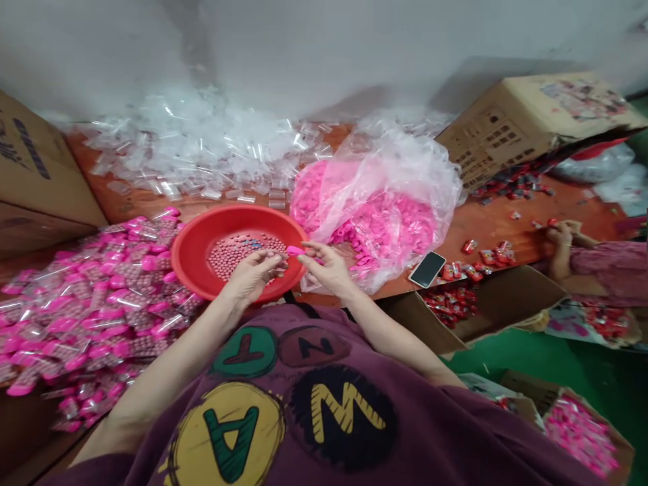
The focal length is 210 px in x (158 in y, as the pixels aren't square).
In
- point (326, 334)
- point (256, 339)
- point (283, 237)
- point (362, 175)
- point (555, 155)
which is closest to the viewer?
point (256, 339)

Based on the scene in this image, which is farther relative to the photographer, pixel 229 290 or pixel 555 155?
pixel 555 155

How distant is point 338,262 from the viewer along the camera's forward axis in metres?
0.374

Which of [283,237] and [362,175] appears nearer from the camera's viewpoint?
[362,175]

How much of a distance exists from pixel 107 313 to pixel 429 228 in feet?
2.888

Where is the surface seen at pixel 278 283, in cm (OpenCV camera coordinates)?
(-12.7, 15.0, 59.1)

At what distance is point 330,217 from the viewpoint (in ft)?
1.894

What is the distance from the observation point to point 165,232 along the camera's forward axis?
22.09 inches

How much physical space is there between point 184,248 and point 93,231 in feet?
0.769

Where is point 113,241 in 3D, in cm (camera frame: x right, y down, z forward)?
(-52.5, -0.7, 50.0)

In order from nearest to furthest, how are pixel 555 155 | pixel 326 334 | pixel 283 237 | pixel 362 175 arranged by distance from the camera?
pixel 326 334, pixel 362 175, pixel 283 237, pixel 555 155

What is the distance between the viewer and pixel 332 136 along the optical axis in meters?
0.838

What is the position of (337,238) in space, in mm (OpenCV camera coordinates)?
(40, -18, 674)

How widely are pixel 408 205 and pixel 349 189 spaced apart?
0.873 feet

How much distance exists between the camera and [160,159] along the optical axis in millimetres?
576

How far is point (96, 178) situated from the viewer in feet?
1.844

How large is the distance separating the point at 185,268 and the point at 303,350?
0.402 meters

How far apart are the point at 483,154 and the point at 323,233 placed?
66.0cm

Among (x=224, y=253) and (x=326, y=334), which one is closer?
(x=326, y=334)

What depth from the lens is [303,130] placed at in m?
0.768

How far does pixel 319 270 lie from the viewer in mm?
368

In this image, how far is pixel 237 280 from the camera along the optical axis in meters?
0.348

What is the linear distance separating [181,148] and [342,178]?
483mm
